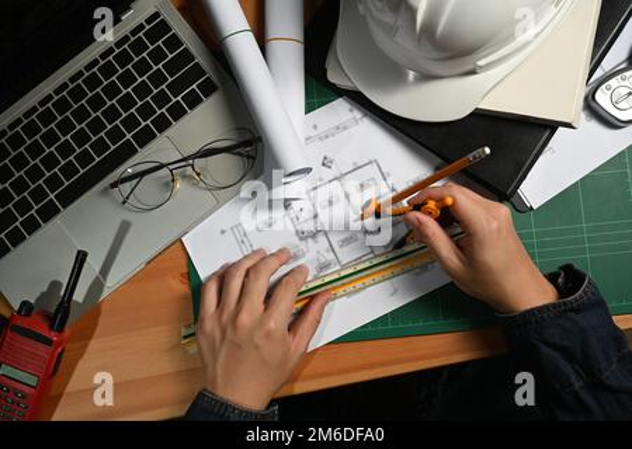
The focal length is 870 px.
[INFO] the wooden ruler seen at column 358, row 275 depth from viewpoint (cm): 82.7
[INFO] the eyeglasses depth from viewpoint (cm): 83.9
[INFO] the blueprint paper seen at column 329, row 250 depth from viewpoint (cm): 83.5
